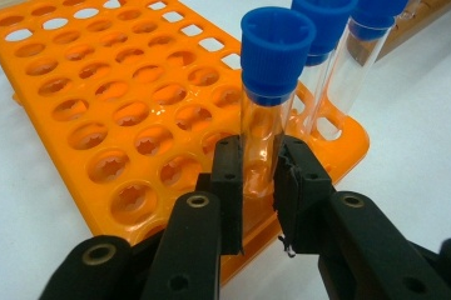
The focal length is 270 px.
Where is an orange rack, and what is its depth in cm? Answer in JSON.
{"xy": [120, 66], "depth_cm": 16.0}
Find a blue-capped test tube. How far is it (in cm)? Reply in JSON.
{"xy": [278, 29], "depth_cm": 5.6}
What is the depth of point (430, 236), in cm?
14.9
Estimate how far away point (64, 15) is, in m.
0.196
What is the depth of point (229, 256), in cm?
8.6
